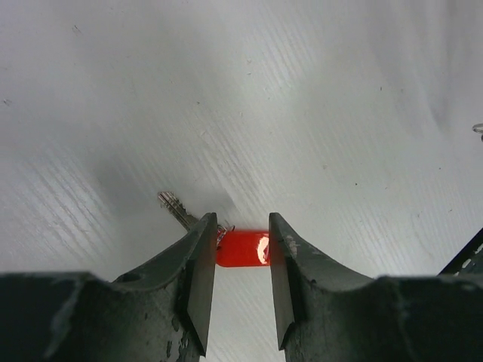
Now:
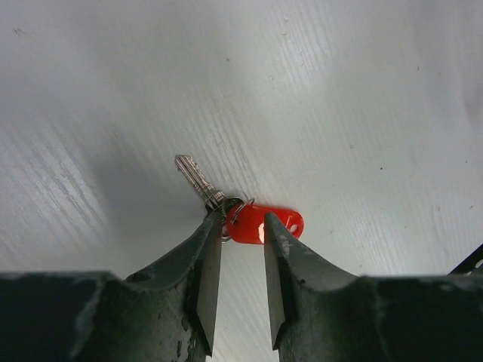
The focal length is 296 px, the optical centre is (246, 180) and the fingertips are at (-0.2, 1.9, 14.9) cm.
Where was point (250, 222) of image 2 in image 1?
[233, 247]
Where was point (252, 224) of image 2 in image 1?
[235, 249]
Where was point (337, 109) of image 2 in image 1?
[307, 134]
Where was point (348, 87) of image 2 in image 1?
[315, 113]
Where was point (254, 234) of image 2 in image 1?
[238, 258]
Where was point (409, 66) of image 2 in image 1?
[372, 87]
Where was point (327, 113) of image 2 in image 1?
[298, 138]
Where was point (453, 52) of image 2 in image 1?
[414, 69]
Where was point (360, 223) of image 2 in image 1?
[341, 238]
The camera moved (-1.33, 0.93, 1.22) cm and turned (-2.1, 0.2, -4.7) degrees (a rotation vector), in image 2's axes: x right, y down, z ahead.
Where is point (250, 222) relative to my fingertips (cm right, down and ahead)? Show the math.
Same point in image 1: (233, 247)
Lens distortion: small
Without the rotation = (233, 247) rotated by (2.1, -0.2, 4.7) degrees = (227, 234)
Disparity in x = 227 - 250 = -23 px
Pixels from centre = 227 - 246 = -19 px
Depth = (focal length * move right - pixels from centre * move ahead) / disparity = (296 * (-1.33) - (-19) * 1.22) / (-23) = (-393.68 - (-23.18)) / (-23) = -370.5 / (-23) = 16.1 cm
Right of the camera = (x - centre x) * depth / focal length = (250 - 246) * 16.1 / 296 = 0.2 cm
Down from the camera = (y - centre y) * depth / focal length = (222 - 180) * 16.1 / 296 = 2.3 cm
From the fingertips = (right, down, depth) - fingertips = (0.2, 2.3, 16.1) - (-0.2, 1.9, 14.9) = (0.4, 0.4, 1.2) cm
Between the fingers? maybe
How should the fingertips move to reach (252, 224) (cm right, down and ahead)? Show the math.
Same point in image 1: (235, 249)
Lens distortion: small
Without the rotation = (235, 249) rotated by (2.1, -0.2, 4.7) degrees = (229, 237)
Disparity in x = 229 - 252 = -23 px
Pixels from centre = 229 - 246 = -17 px
Depth = (focal length * move right - pixels from centre * move ahead) / disparity = (296 * (-1.33) - (-17) * 1.22) / (-23) = (-393.68 - (-20.74)) / (-23) = -372.94 / (-23) = 16.2 cm
Right of the camera = (x - centre x) * depth / focal length = (252 - 246) * 16.2 / 296 = 0.3 cm
Down from the camera = (y - centre y) * depth / focal length = (224 - 180) * 16.2 / 296 = 2.4 cm
From the fingertips = (right, down, depth) - fingertips = (0.3, 2.4, 16.2) - (-0.2, 1.9, 14.9) = (0.5, 0.5, 1.3) cm
Between the fingers? maybe
